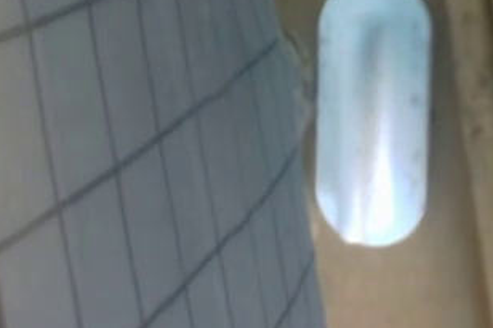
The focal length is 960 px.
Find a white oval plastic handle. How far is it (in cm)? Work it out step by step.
Location: (373, 24)
Edges: (317, 109), (427, 111)
Size in pixels = √((427 − 317)² + (111 − 109)²) = 110 px
True size ≈ 1.7 cm
Depth = focal length × true size / size in pixels = 960 × 1.7 / 110 = 14.8 cm
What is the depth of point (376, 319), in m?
0.152
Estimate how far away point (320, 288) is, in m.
0.154
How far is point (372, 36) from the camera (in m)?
0.140
